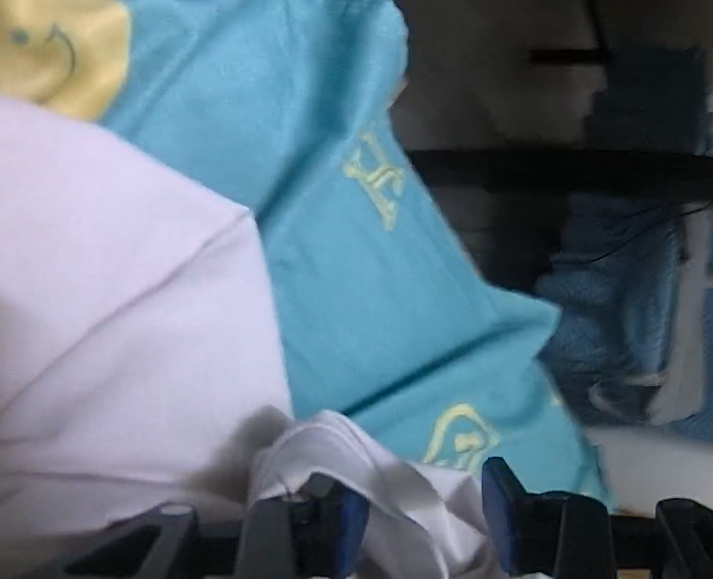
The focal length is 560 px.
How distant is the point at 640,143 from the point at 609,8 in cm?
79.7

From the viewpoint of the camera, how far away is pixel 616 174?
29.35 inches

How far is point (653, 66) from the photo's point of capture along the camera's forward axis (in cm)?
110.5

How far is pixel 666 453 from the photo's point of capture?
1.118m

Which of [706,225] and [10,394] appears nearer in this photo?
[10,394]

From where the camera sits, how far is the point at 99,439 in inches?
4.90

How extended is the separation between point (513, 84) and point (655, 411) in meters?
0.820

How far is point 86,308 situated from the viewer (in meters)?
0.126

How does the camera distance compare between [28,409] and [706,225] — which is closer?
[28,409]

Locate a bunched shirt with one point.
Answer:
[43,238]

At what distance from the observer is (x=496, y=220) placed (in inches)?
45.86

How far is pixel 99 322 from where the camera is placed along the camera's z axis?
0.423ft

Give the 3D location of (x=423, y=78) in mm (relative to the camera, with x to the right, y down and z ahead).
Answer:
(116, -399, 991)

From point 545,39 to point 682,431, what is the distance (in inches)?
43.12

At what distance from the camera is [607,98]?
3.751 ft

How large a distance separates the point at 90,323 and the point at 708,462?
132.7 cm

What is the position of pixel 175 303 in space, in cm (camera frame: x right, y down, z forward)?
(-4.9, 0.3, 14.5)
